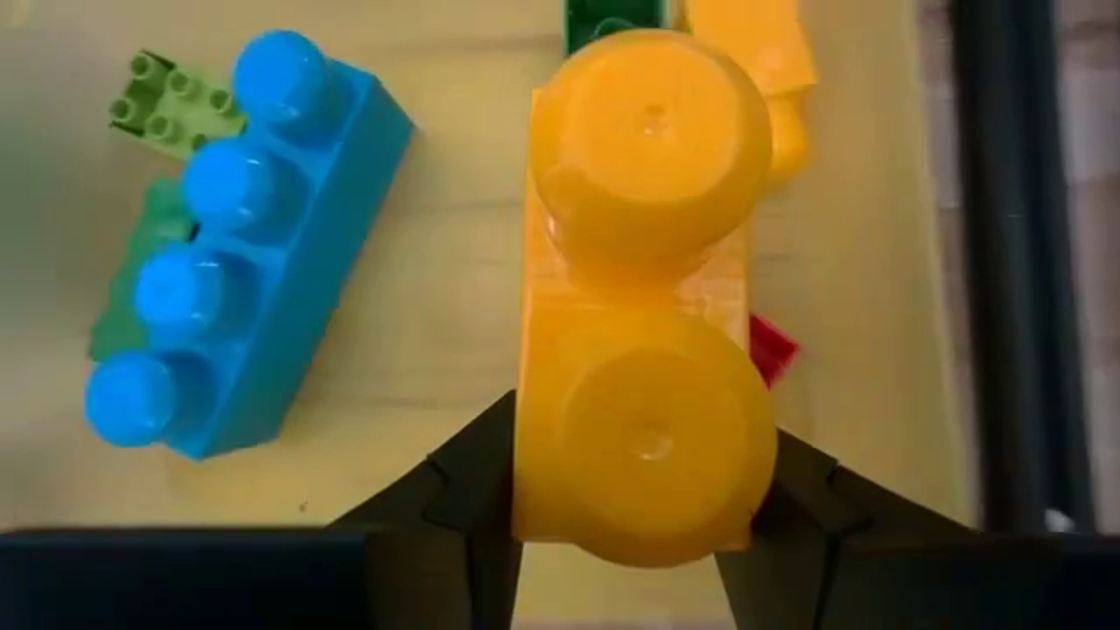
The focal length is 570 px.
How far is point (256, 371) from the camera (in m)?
0.175
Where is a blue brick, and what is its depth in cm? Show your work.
Position in the image: (230, 315)
Edges: (166, 443), (341, 61)
Apparent span = √((341 − 166)² + (443 − 61)²) = 420 px
Real span ≈ 12.1 cm
Depth = focal length × real span ÷ apparent span = 570 × 12.1 ÷ 420 = 16.4 cm
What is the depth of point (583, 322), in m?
0.079
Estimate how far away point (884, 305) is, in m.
0.189
